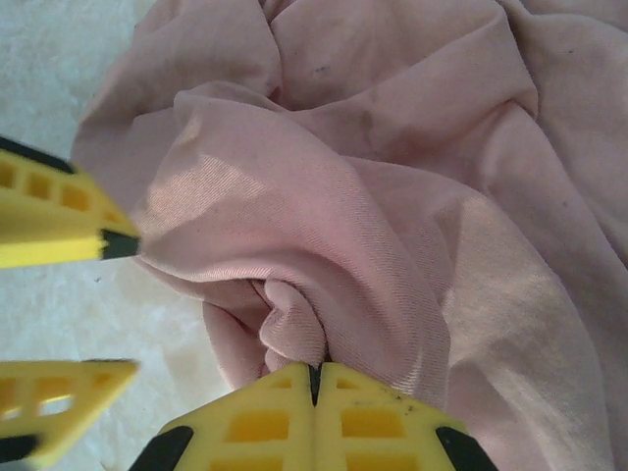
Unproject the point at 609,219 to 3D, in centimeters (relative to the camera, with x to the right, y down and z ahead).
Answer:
(11.6, -0.8, 14.9)

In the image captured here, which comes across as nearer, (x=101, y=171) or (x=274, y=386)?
(x=274, y=386)

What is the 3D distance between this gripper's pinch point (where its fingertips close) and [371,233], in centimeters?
4.3

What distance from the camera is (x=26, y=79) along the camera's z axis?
407 millimetres

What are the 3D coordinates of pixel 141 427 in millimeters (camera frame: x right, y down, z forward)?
(-105, 114, 232)

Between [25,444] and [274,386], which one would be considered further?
[25,444]

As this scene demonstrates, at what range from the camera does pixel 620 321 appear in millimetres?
143

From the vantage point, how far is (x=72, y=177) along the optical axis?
148 millimetres

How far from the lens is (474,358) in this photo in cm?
14.2

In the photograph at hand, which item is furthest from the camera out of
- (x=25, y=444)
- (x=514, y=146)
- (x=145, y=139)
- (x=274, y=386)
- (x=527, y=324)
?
(x=145, y=139)

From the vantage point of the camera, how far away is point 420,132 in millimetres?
178

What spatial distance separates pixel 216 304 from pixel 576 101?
175 mm

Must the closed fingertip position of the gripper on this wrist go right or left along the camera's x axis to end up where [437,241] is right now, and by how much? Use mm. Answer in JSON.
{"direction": "right", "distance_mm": 45}

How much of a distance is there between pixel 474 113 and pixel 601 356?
0.361ft

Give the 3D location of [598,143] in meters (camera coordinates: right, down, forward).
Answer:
(0.114, -0.039, 0.154)

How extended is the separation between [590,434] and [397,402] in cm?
9.8

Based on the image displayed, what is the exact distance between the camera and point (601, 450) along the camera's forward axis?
0.12 meters

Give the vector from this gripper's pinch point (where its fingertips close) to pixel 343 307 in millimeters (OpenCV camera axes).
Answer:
(7, -17, 12)

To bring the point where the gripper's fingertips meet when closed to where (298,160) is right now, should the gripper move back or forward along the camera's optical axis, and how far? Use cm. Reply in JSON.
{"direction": "forward", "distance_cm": 2.9}

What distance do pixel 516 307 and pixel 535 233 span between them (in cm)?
3.9

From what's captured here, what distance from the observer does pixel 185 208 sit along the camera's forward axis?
152 millimetres

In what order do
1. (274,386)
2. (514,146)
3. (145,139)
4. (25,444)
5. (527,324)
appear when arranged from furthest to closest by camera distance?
(145,139)
(514,146)
(527,324)
(25,444)
(274,386)

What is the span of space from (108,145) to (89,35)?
0.741 feet

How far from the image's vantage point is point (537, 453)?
0.13 metres

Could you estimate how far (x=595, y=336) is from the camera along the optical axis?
147 millimetres

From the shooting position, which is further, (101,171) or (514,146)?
(101,171)

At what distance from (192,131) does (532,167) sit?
0.449 feet
